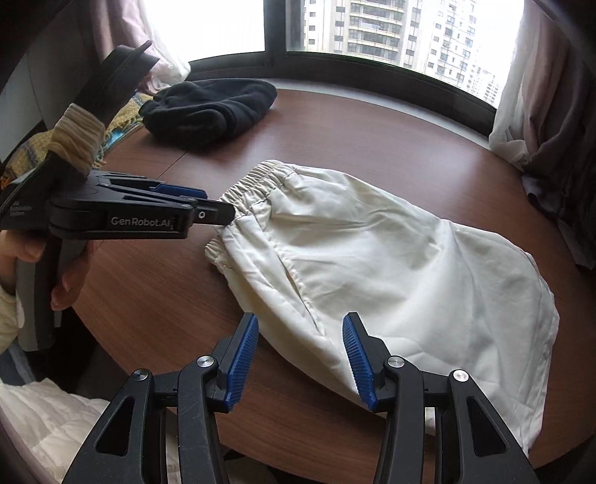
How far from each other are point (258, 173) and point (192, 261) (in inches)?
4.13

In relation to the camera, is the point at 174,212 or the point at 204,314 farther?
the point at 204,314

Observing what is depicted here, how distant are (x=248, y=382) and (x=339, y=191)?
0.581 ft

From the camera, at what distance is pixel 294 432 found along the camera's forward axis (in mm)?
129

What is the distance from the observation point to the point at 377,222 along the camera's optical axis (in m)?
0.199

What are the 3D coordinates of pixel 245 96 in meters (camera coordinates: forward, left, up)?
(0.320, 0.095, 0.272)

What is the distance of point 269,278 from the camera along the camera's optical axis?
0.163 meters

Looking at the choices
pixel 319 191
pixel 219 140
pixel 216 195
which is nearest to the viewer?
pixel 319 191

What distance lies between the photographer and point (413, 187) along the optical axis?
0.867 ft

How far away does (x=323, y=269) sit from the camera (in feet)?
0.563

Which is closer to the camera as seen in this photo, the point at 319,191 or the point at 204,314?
the point at 204,314

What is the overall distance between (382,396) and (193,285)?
17.5 cm

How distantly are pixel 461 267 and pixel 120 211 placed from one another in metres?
0.254

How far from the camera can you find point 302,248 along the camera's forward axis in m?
0.184

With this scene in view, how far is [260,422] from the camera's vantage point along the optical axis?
0.133 metres

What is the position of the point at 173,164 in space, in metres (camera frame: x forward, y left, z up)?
(0.283, 0.186, 0.133)

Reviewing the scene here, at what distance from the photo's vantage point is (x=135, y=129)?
39.2 cm

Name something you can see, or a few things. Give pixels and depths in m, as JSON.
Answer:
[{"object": "yellow fringed cloth", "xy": [123, 119], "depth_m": 0.379}, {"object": "pants", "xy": [391, 283], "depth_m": 0.171}]
